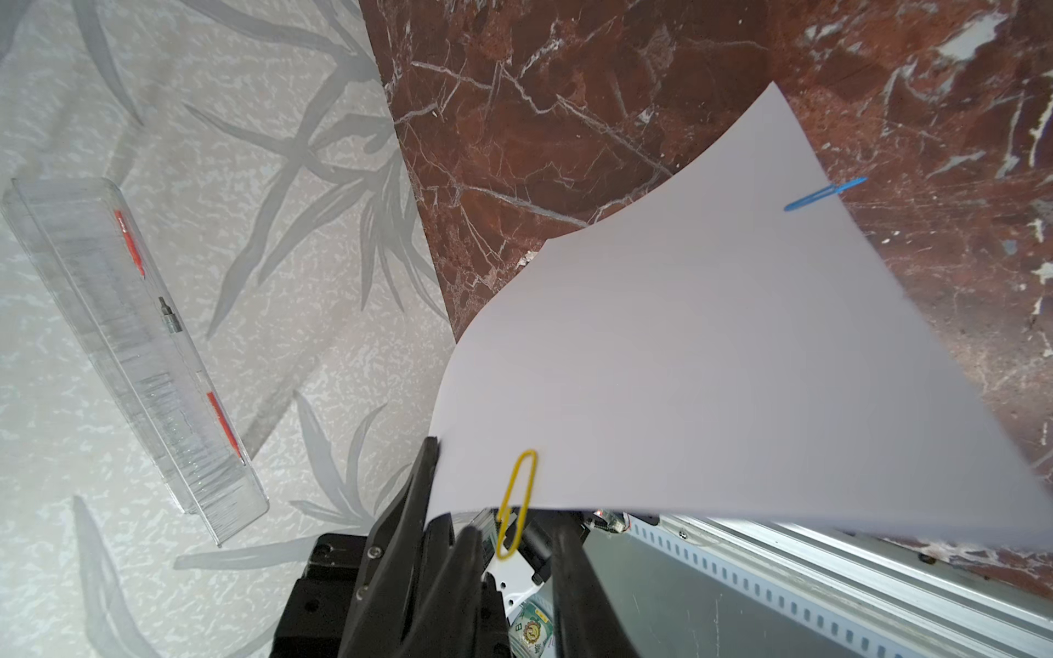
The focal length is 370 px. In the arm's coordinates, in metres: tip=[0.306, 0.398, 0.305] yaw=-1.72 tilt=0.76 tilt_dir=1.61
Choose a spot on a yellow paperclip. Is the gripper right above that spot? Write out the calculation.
Yellow paperclip: at (532, 453)
Where the gripper would land: (787, 234)
Gap right in the image ≈ -0.017 m
Gap up in the image ≈ -0.006 m
Image right, in the arm's axes = (cos(yaw), sin(yaw)) = (cos(-1.72), sin(-1.72)) = (-0.149, -0.989)
Image up, in the arm's axes = (-sin(yaw), cos(yaw)) = (0.989, -0.149)
Move = gap right * image right + gap up * image up = -0.017 * (-0.149, -0.989) + (-0.006) * (0.989, -0.149) = (-0.003, 0.018) m
Target = tip + move = (0.306, 0.398) + (-0.003, 0.018) = (0.303, 0.416) m
Distance to move = sqrt((-0.003)^2 + 0.018^2) = 0.018 m
Lined up (within 0.02 m)? 0.018 < 0.02, so yes
